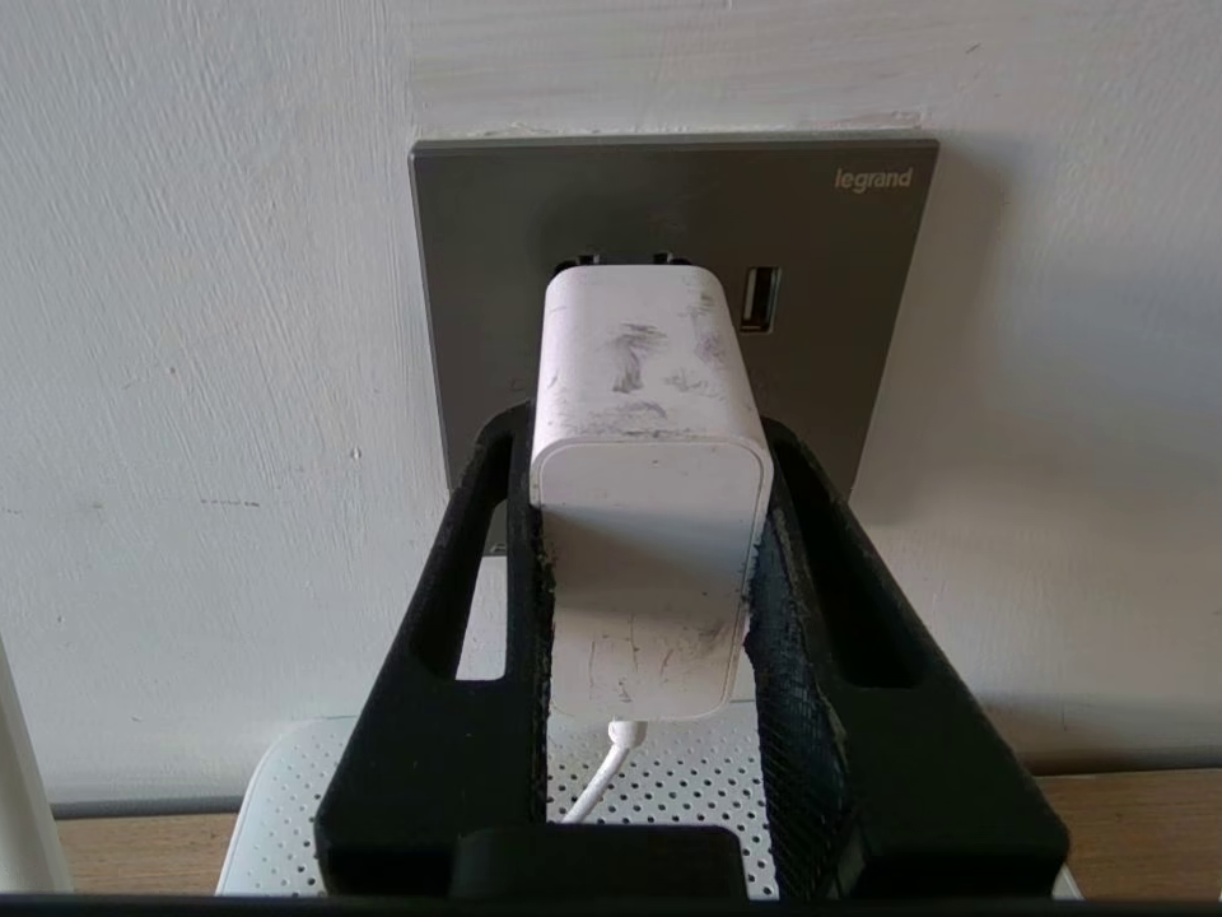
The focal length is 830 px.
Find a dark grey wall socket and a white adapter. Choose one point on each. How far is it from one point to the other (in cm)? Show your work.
Dark grey wall socket: at (789, 212), depth: about 14.9 cm
White adapter: at (653, 473), depth: about 10.4 cm
Difference across the image: about 5.6 cm
Depth difference = 14.9 - 10.4 = 4.5 cm
Straight-line distance = sqrt(difference across the image^2 + depth difference^2) = sqrt(5.6^2 + 4.5^2) = 7.2 cm
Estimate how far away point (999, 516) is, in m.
0.21
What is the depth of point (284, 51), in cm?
14.3
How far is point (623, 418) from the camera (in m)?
0.10
